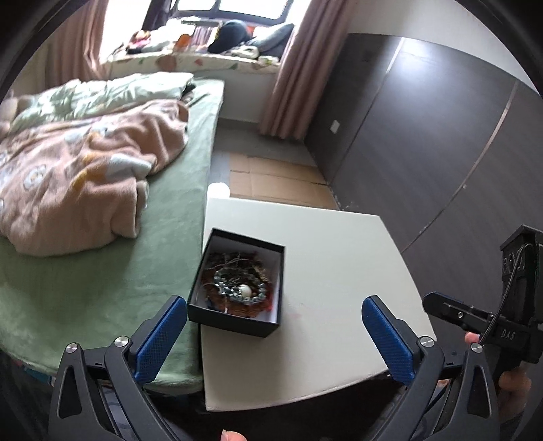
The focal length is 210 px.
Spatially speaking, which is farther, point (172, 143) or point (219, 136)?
point (219, 136)

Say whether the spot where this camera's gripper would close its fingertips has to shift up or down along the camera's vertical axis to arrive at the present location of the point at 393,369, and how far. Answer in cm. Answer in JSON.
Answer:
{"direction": "down", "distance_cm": 2.4}

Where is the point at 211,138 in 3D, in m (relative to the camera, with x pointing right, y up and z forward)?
(-0.199, 0.316, 0.607)

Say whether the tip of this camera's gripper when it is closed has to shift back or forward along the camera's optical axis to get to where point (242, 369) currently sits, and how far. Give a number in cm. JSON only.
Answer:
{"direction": "forward", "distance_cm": 8.4}

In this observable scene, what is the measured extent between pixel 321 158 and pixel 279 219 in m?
1.286

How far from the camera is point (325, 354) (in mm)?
253

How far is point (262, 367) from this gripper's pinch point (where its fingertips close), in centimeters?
15.9

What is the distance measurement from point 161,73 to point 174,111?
0.491 m

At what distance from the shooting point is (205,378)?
0.194 metres

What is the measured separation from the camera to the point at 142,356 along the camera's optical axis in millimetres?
60

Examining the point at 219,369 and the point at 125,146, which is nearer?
the point at 219,369

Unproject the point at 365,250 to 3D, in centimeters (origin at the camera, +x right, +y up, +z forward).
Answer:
(19.7, -3.1, 41.8)

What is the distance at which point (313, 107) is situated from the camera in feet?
4.869

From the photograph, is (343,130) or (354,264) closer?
(354,264)

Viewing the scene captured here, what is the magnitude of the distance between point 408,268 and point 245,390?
32.34 inches

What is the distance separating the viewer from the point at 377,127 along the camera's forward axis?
3.036ft

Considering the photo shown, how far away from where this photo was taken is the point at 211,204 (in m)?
0.379

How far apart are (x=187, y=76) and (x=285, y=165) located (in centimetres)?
91.7

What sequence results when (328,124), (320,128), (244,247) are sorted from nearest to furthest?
(244,247) < (328,124) < (320,128)

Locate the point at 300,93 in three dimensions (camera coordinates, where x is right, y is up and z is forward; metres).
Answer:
(0.211, 1.103, 1.335)

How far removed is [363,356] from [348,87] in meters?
1.557

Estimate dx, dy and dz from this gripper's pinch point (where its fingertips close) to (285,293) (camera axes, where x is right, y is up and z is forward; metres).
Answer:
(0.019, -0.052, 0.176)

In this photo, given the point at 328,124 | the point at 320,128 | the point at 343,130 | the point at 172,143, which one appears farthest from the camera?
the point at 320,128

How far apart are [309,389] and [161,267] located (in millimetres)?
264

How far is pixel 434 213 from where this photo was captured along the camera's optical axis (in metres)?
0.633

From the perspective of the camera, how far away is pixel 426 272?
2.155 feet

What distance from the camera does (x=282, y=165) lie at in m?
1.436
